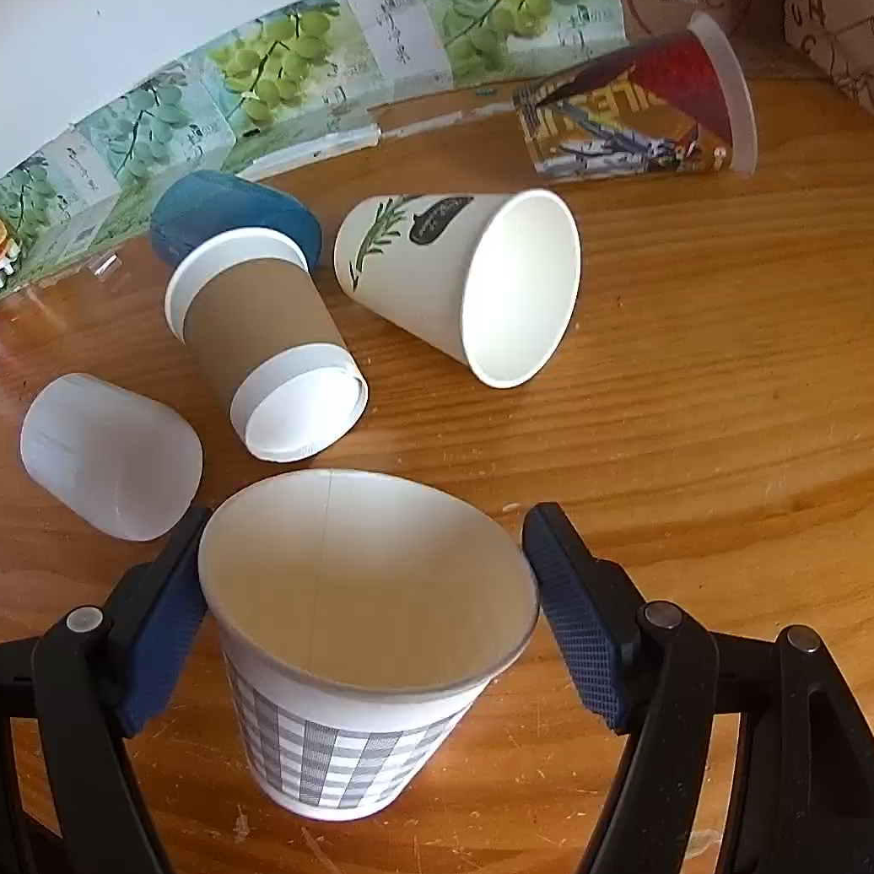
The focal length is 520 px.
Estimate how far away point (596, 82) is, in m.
0.199
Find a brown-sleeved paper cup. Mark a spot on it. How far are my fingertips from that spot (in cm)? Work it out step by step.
Where the fingertips would meet: at (380, 518), depth ≈ 12.9 cm
Brown-sleeved paper cup: at (248, 314), depth ≈ 19.3 cm
Forward = object depth − fingertip depth = 19.3 − 12.9 = 6.4 cm
Right of the fingertips ≈ -5.0 cm
Down from the fingertips ≈ -6.0 cm
Straight-line distance = √(forward² + right² + down²) = √(6.4² + (-5.0)² + (-6.0)²) = 10.1 cm
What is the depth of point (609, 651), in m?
0.066
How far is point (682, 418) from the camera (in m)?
0.168
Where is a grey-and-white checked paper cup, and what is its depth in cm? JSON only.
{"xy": [369, 603], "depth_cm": 9.0}
